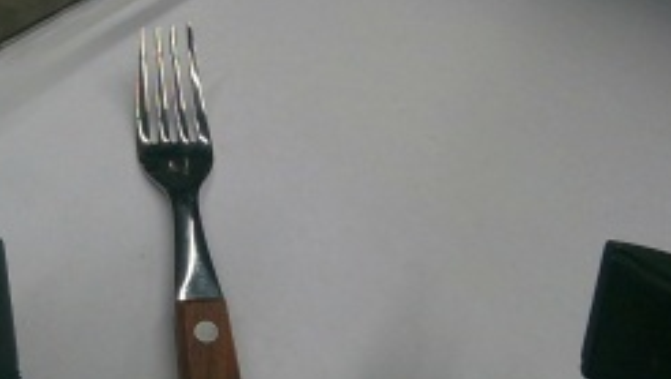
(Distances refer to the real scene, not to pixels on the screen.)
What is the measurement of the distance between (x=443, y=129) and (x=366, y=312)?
9.1cm

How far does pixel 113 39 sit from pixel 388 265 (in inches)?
5.45

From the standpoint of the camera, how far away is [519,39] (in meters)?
0.29

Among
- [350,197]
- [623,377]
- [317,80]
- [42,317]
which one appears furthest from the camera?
[317,80]

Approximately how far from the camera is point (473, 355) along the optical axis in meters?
0.16

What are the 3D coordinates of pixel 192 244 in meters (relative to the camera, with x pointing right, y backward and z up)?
(-0.040, -0.161, -0.015)

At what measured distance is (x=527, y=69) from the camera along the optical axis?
271 millimetres

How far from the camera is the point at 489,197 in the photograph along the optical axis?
208 millimetres

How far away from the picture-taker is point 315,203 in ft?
0.62

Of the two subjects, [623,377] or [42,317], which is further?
[42,317]

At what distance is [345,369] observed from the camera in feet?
0.49

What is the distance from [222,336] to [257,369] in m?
0.01

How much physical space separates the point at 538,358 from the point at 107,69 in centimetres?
17.0

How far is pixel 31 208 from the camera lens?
0.16 m

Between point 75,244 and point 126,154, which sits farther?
point 126,154

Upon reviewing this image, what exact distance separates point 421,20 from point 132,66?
135 millimetres

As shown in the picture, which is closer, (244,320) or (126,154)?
(244,320)

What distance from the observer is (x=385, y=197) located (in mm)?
197

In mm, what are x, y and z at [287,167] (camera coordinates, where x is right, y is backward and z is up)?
(-16, -196, 7)

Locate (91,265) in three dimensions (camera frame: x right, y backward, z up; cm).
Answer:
(-6.6, -15.2, -2.1)

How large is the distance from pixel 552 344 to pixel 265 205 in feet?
0.29

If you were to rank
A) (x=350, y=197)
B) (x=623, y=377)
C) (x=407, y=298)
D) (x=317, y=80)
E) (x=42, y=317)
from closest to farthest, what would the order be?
1. (x=623, y=377)
2. (x=42, y=317)
3. (x=407, y=298)
4. (x=350, y=197)
5. (x=317, y=80)

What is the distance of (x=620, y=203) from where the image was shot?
0.726 ft
